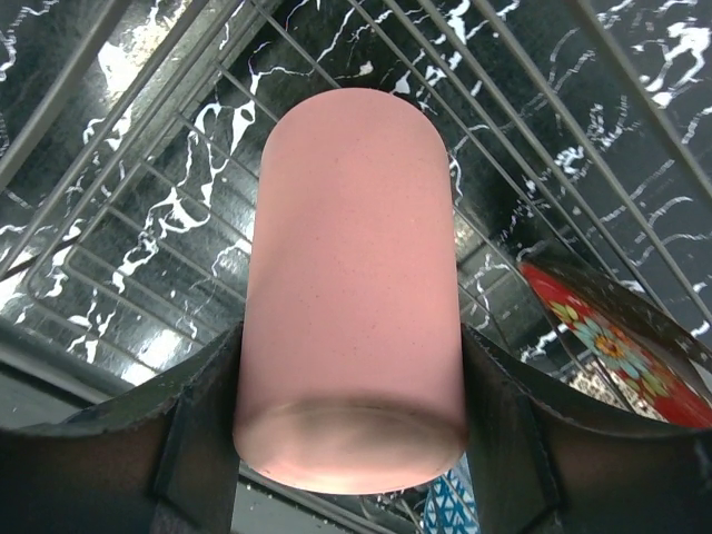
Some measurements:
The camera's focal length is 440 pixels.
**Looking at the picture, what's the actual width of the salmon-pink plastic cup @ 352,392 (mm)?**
60

